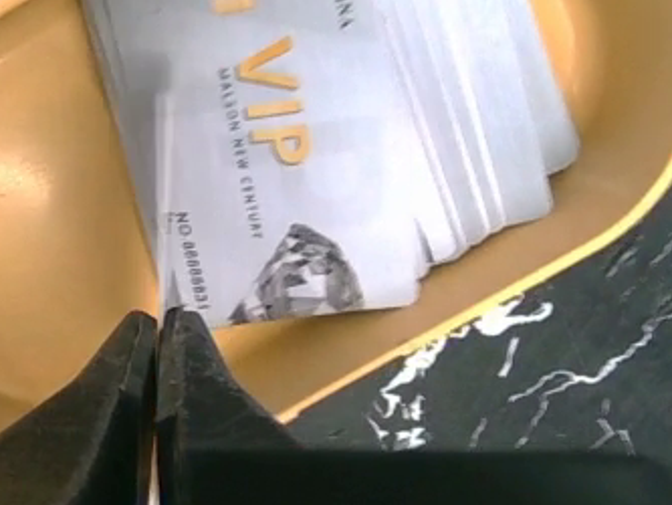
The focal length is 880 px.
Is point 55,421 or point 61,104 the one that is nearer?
point 55,421

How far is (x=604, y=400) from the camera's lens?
25.4cm

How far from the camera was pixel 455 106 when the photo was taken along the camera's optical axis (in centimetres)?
19.4

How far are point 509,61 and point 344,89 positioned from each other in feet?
0.121

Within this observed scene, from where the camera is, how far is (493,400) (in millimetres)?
246

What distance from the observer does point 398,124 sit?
0.192 meters

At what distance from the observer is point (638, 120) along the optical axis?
0.193m

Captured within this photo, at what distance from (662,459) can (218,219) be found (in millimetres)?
152

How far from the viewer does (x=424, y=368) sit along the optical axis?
23.8 centimetres

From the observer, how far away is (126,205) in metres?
0.202

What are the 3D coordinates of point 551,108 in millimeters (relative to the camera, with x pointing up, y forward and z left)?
(32, 200, -46)

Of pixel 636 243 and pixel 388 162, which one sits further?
pixel 636 243

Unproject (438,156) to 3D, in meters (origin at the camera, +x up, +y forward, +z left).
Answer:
(0.021, 0.195, -0.022)

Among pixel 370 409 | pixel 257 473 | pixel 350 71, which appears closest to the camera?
pixel 257 473

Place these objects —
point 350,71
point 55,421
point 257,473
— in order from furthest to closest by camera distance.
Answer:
point 350,71, point 55,421, point 257,473

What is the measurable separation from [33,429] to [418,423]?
0.166 m

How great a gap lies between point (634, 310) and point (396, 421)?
0.228ft

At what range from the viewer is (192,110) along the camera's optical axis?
0.185 meters

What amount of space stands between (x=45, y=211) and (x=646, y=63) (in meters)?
0.134

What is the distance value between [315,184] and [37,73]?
0.220ft

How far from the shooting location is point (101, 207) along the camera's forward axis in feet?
0.657

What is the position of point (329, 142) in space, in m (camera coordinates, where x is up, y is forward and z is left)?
(0.024, 0.190, 0.002)

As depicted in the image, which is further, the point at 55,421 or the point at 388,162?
the point at 388,162
